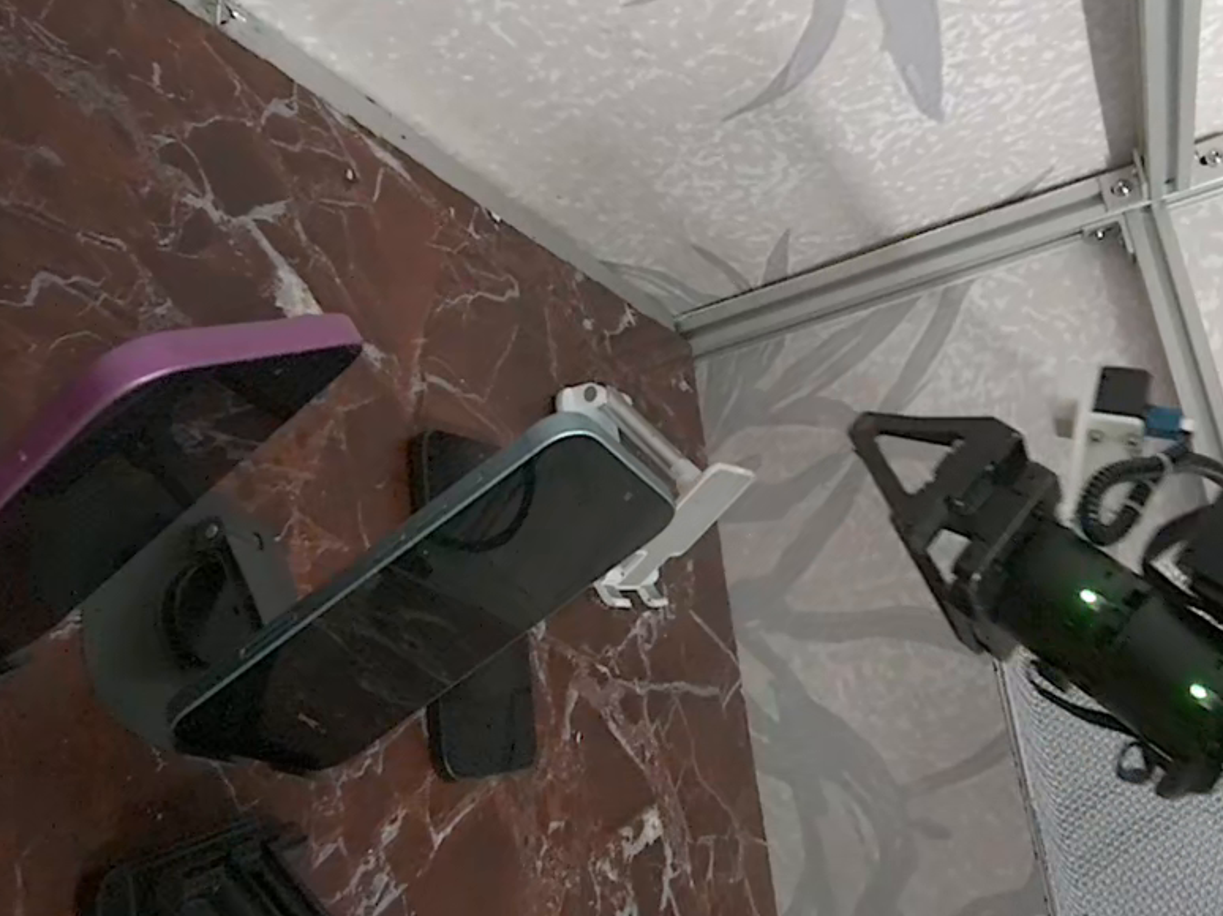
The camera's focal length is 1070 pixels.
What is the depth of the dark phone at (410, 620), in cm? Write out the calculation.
True size ~ 14.9 cm
Opposite edges: (228, 759), (628, 455)
Apparent size = sqrt((628 - 228)**2 + (759 - 455)**2) = 502 px
Distance = focal length * true size / apparent size = 1070 * 14.9 / 502 = 31.8 cm
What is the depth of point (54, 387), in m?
0.33
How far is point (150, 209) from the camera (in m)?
0.38
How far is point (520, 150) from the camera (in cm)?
64.0
